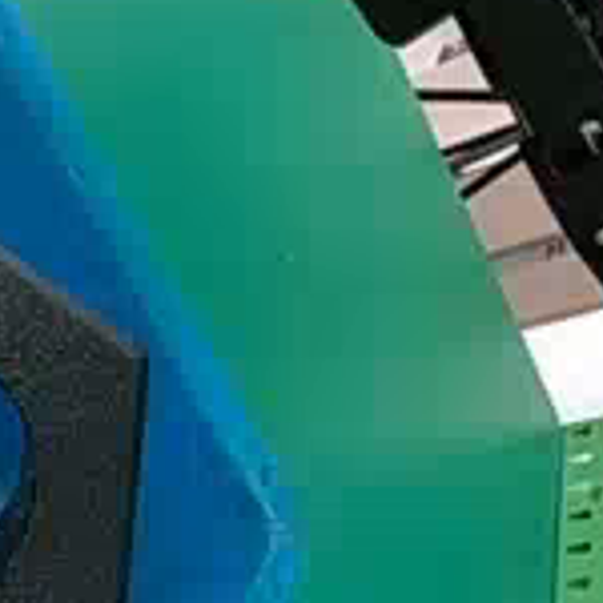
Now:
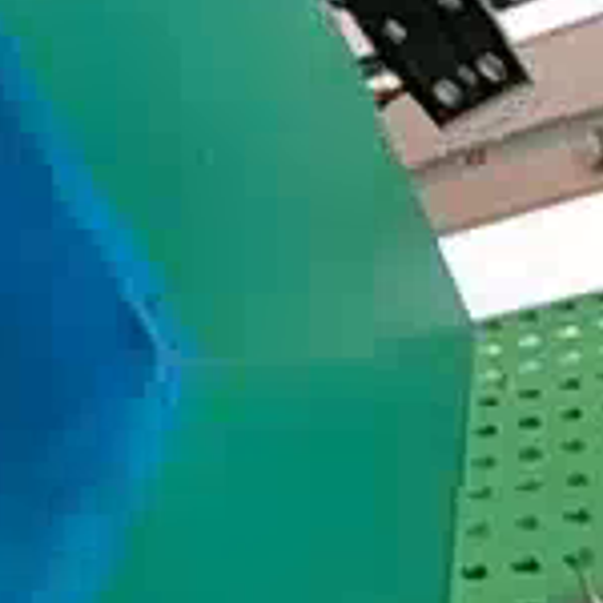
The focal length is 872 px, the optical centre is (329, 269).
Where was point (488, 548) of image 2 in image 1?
out of view
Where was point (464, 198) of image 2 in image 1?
[545, 291]
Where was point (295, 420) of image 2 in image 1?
[389, 551]
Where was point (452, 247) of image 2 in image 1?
[536, 340]
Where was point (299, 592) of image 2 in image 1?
out of view
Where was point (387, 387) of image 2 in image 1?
[480, 506]
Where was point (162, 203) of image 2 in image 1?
[258, 323]
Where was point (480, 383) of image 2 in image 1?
[571, 495]
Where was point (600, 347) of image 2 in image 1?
out of view
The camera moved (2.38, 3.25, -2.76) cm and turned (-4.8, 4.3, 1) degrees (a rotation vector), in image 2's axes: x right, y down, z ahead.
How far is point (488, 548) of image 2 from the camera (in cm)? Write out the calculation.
Match in image 1: out of view, so can't triangulate
Depth by eye ≈ 85.5 cm
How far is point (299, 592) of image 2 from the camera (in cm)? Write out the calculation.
Match in image 1: out of view, so can't triangulate
Depth by eye ≈ 57.4 cm
